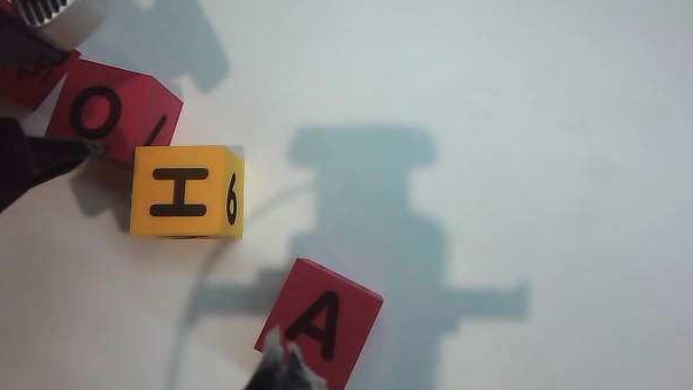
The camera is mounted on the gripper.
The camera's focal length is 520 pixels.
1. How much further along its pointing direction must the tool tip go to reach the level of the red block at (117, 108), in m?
Roughly 0.20 m.
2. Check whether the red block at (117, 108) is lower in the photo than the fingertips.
No.
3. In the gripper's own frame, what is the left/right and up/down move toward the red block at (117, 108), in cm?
Go 12 cm to the left and 5 cm down.
